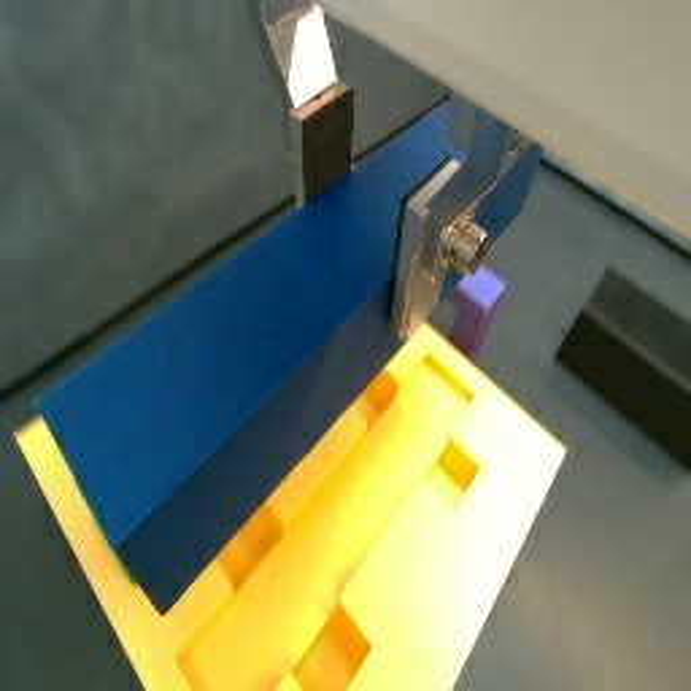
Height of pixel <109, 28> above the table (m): 0.122
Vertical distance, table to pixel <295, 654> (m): 0.040
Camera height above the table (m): 0.268
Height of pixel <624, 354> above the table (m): 0.040
